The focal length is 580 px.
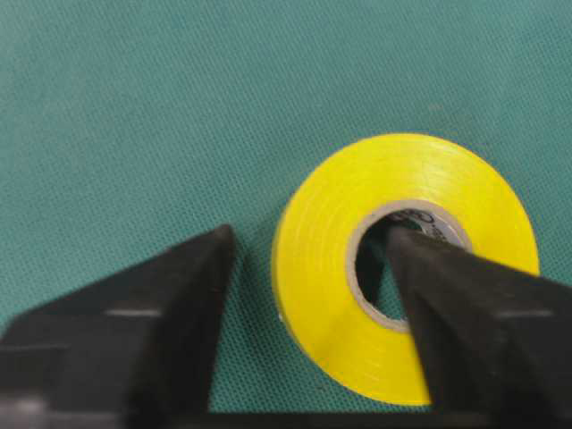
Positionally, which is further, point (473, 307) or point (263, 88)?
point (263, 88)

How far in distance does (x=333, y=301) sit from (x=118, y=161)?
7.4cm

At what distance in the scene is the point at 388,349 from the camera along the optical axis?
0.499 ft

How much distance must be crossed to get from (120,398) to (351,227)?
8.8 cm

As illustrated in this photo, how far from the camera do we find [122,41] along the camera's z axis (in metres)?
0.171

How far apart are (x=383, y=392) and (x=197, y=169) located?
0.267 feet

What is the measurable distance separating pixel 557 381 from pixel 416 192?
85 mm

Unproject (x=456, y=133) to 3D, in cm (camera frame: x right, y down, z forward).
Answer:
(5.5, -2.8, 18.3)

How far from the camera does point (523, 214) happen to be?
0.160 metres

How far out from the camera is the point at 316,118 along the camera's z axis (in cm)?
17.7

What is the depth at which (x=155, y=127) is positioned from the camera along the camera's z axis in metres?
0.170

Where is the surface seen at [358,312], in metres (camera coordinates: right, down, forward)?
(0.020, 0.023, 0.152)

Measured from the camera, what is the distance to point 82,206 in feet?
0.544

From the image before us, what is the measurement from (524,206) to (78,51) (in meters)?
0.144

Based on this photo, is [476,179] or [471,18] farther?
[471,18]

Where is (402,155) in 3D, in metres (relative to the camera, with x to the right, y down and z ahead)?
(0.033, -0.018, 0.157)

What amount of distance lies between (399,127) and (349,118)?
0.016 m

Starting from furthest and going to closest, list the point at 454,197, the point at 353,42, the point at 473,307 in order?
the point at 353,42 > the point at 454,197 > the point at 473,307

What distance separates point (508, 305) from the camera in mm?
91

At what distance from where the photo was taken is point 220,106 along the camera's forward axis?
173mm

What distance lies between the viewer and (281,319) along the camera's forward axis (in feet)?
0.558

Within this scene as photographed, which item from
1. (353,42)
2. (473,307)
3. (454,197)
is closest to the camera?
(473,307)
